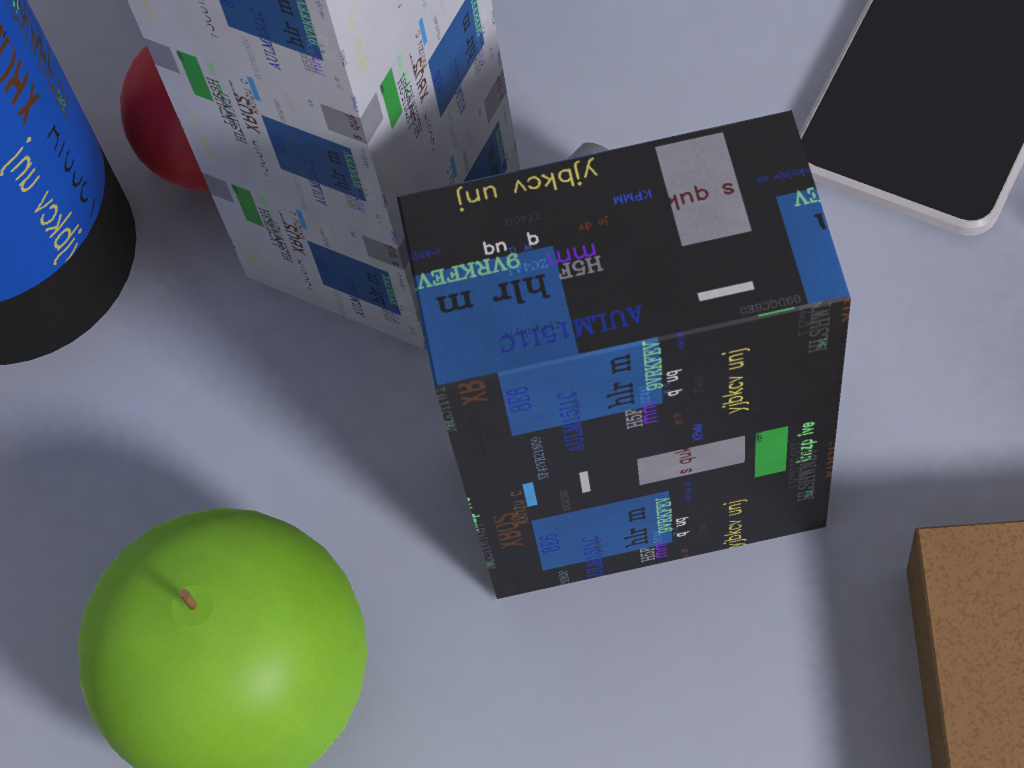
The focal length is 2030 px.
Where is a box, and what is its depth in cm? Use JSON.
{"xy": [635, 350], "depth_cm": 50.5}
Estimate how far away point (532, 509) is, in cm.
58.0
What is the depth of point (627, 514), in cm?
59.6
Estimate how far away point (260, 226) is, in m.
0.652
